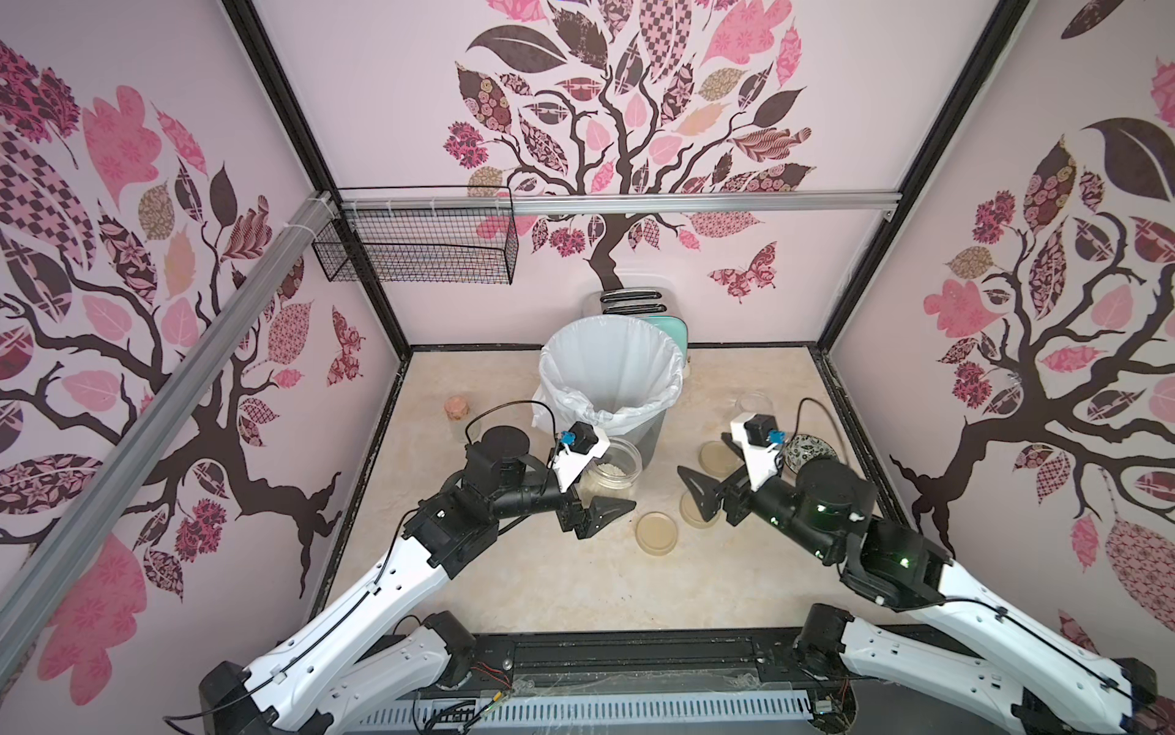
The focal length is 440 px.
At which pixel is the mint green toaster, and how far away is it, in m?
(659, 307), 1.075 m
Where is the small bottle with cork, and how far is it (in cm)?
(456, 407), 96.7 cm
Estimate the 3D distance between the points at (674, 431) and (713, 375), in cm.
21.4
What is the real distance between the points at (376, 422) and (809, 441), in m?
1.05
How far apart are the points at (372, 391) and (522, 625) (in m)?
0.70
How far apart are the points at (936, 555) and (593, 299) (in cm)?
84.4
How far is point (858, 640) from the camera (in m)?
0.64
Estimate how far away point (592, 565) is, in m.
0.86
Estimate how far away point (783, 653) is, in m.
0.76
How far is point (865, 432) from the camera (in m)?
1.12
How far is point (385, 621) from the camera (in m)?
0.45
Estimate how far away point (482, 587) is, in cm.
84.8
